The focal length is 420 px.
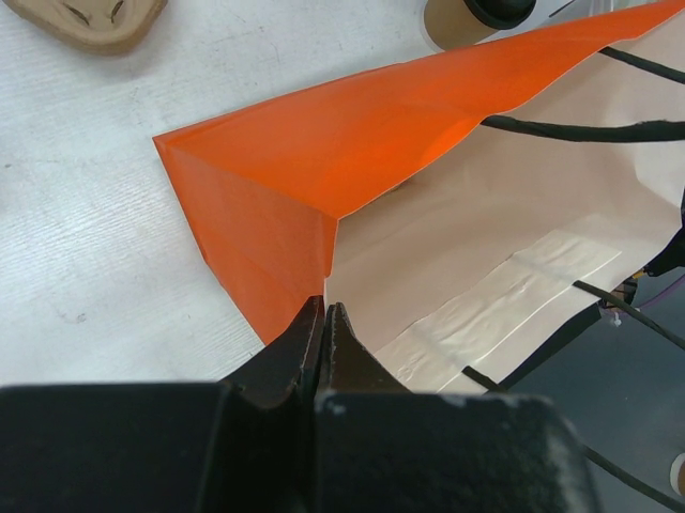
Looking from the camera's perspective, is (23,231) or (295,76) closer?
(23,231)

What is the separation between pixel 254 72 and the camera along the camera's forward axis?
0.393 m

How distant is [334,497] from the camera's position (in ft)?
0.092

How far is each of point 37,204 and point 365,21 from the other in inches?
13.85

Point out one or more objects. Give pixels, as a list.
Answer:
- orange bag (321, 150)

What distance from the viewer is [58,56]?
1.101 ft

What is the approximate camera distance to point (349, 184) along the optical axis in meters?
0.126

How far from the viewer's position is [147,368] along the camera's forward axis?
358mm

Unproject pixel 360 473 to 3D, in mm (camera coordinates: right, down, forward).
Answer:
(1, 15, 29)

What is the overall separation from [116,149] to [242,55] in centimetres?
14.3

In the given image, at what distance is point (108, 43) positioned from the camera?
29.6 centimetres

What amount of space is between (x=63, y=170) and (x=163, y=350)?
0.168m

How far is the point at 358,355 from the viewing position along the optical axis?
0.093 meters

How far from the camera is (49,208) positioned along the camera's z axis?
0.333 meters

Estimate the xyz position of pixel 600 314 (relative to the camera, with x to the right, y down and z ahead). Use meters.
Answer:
(0.347, 0.071, 0.556)

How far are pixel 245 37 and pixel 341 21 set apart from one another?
0.103 metres

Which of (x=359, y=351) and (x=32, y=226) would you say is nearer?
(x=359, y=351)

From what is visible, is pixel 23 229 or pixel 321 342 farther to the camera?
pixel 23 229
